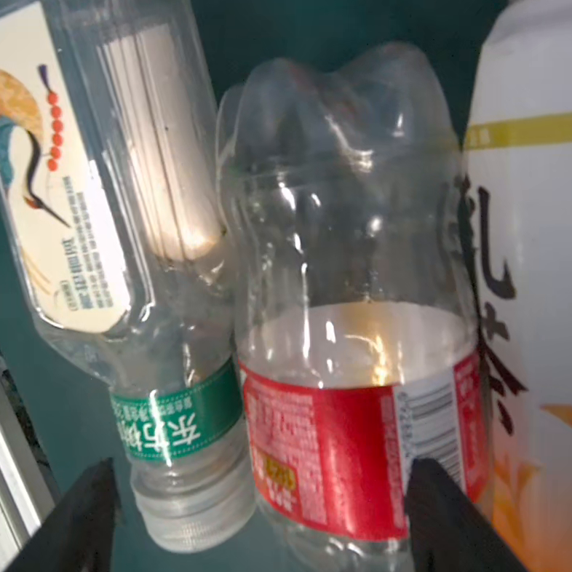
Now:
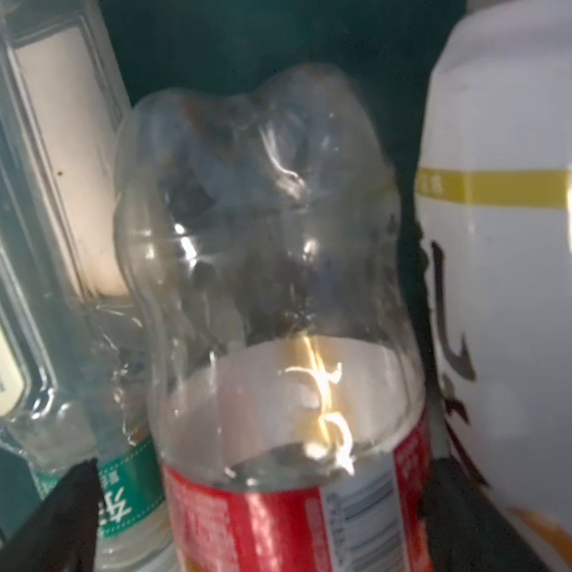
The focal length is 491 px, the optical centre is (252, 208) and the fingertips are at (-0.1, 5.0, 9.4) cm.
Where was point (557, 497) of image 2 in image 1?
out of view
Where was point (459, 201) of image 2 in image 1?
[504, 146]
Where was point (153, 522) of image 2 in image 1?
[220, 447]
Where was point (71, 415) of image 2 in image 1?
[164, 334]
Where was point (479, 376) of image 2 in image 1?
[518, 294]
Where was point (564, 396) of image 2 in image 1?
out of view
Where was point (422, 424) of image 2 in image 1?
[475, 352]
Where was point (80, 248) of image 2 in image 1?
[178, 192]
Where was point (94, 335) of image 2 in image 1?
[188, 264]
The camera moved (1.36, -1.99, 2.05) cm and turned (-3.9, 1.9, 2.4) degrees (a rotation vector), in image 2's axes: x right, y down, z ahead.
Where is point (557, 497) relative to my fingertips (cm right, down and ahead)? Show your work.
Match in image 1: out of view, so can't triangulate
Depth by eye ≈ 7.8 cm
Right of the camera ≈ 4.8 cm
Down from the camera ≈ 4.3 cm
Offset = (right, down, depth) − fingertips = (4.8, 4.3, 7.8) − (-0.1, 5.0, 9.4) = (4.9, -0.7, -1.6) cm
Would the fingertips close on that exact spot? maybe
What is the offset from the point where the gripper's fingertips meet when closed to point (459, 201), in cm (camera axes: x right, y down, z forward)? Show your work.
Match in image 1: (504, 146)
Lens distortion: small
Corrected for the turn = (504, 146) rotated by (3.9, -1.9, -2.4) degrees = (483, 103)
Shift in y = 103 − 201 = -98 px
Pixels from centre = 103 − 208 = -105 px
Depth = (focal length × move down − pixels from centre × move ahead) / shift = (491 × (-1.99) − (-105) × 2.05) / (-98) = (-977.09 − (-215.25)) / (-98) = -761.84 / (-98) = 7.8 cm
Right of the camera = (x − centre x) × depth / focal length = (459 − 252) × 7.8 / 491 = 3.3 cm
Down from the camera = (y − centre y) × depth / focal length = (201 − 208) × 7.8 / 491 = -0.1 cm
Offset = (right, down, depth) − fingertips = (3.3, -0.1, 7.8) − (-0.1, 5.0, 9.4) = (3.4, -5.1, -1.6) cm
Would the fingertips close on that exact spot? no
